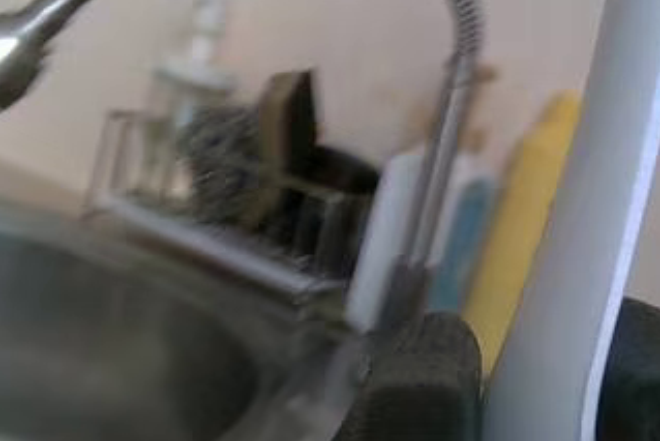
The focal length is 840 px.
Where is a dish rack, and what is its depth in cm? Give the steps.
Location: (298, 251)
Edges: (207, 257), (243, 157)
Apparent span = √((243 - 207)² + (257 - 157)²) = 106 px
Actual span ≈ 6.8 cm
Distance from the camera = focal length × actual span / apparent span = 840 × 6.8 / 106 = 53.9 cm
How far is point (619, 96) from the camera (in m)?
0.073
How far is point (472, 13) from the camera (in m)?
0.438
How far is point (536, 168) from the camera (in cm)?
50.2
